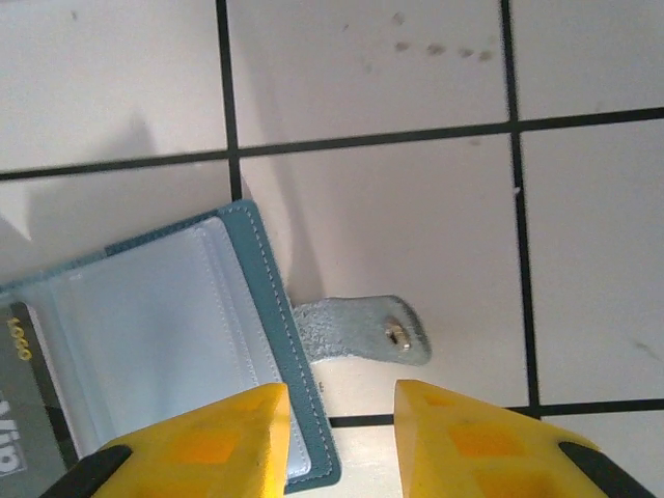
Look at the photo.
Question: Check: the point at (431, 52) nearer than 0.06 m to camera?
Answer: no

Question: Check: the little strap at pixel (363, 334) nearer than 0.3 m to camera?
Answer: yes

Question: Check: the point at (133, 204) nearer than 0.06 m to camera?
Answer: no

